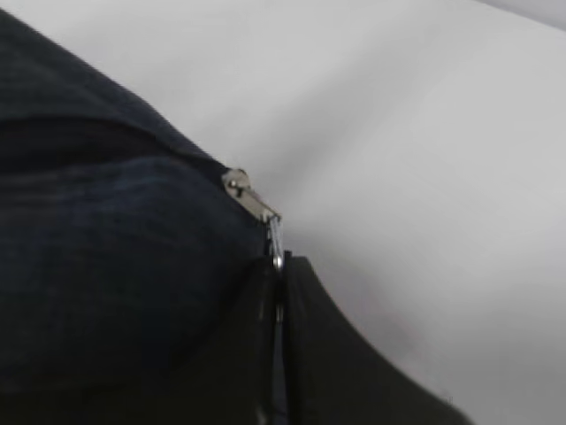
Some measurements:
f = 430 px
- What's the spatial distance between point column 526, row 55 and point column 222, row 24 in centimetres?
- roughly 25.1 cm
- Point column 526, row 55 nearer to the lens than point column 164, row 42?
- yes
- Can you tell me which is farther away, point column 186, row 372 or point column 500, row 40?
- point column 500, row 40
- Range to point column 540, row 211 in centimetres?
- roughly 23.2 cm
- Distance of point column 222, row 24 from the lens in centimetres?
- roughly 39.9 cm
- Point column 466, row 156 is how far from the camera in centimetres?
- roughly 26.3 cm
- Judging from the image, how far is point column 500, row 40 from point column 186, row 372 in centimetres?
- roughly 33.4 cm
